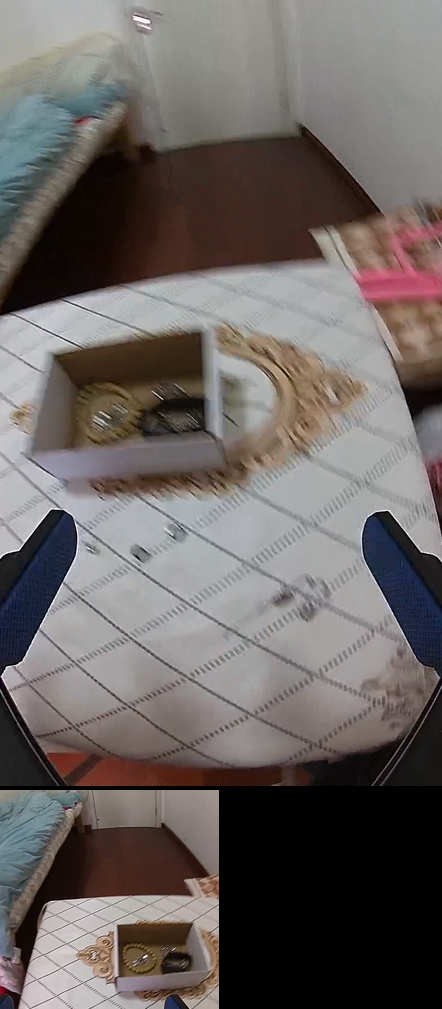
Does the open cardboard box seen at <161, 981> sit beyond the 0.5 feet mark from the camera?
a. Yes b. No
a
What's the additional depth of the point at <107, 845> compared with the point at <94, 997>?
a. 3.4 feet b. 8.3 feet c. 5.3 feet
c
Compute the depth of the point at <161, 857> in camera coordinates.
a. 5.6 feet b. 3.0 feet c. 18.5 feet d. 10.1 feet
a
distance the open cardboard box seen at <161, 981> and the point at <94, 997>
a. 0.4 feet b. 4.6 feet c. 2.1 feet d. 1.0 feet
a
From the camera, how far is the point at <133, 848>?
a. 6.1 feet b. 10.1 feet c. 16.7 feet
a
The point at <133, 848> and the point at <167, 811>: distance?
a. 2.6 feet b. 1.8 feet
a
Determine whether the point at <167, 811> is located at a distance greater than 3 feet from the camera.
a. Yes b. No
a
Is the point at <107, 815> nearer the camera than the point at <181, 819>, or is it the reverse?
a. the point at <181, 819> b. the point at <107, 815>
a
